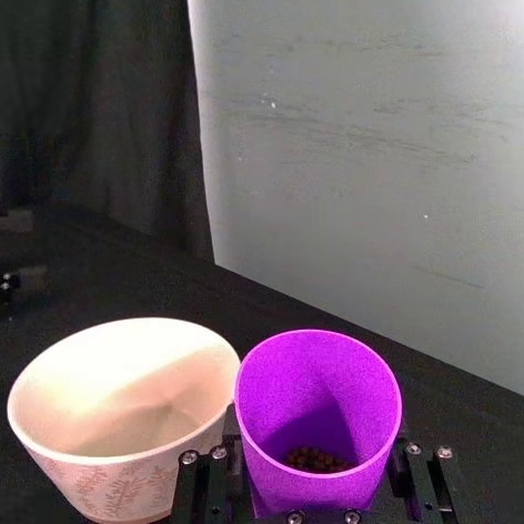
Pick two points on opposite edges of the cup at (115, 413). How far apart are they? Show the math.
True size ≈ 12.9 cm
Opposite edges: (59, 490), (183, 322)
Size in the image = √((183 − 59)² + (490 − 322)²) = 209 px
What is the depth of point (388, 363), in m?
0.414
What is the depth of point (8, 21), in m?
0.707
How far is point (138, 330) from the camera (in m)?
0.323
